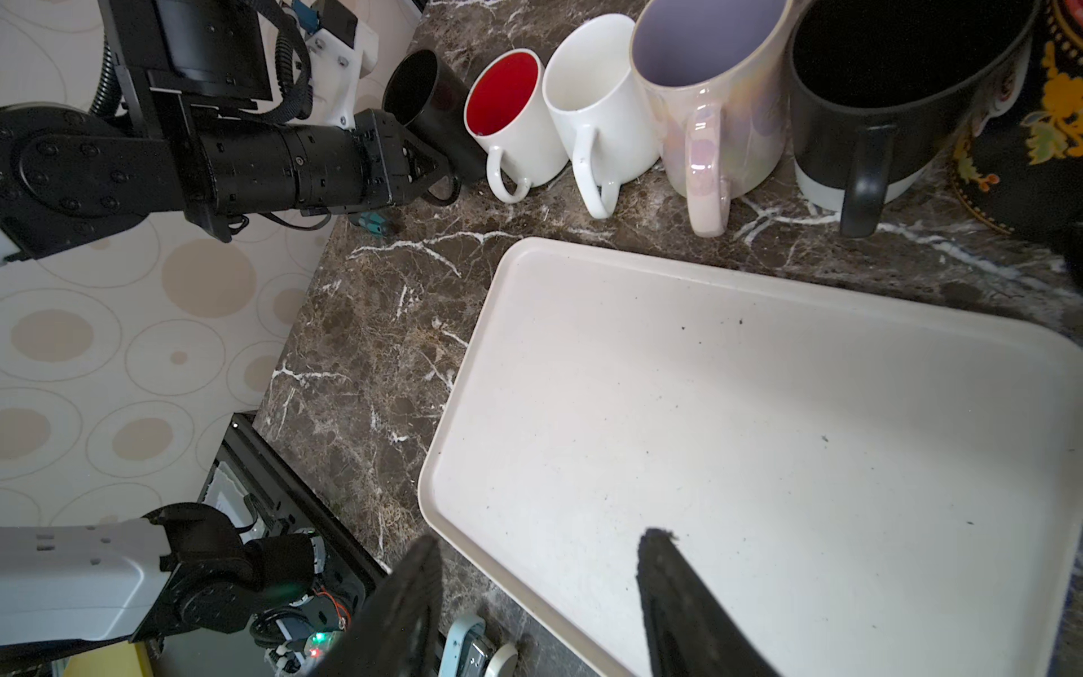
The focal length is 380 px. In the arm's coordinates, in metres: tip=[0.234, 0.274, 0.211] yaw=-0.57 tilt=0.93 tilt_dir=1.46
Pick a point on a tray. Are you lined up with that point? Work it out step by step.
Tray: pixel (703, 381)
Spot straight below the gripper: (685, 503)
Offset right in the picture ≈ 0.021 m
Offset up in the picture ≈ 0.076 m
Picture right, in the arm's axes = (cos(yaw), sin(yaw)) = (cos(-0.57), sin(-0.57)) = (0.842, -0.540)
Picture up, in the arm's axes = (-sin(yaw), cos(yaw)) = (0.540, 0.842)
Move = offset right · picture right + offset up · picture up = 0.021 · (0.842, -0.540) + 0.076 · (0.540, 0.842) = (0.059, 0.053) m
Goal = tip + move = (0.234, 0.274) + (0.059, 0.053) = (0.293, 0.327) m
Distance to move = √(0.059² + 0.053²) = 0.079 m
Lined up (within 0.02 m)? 0.079 ≥ 0.02, so no
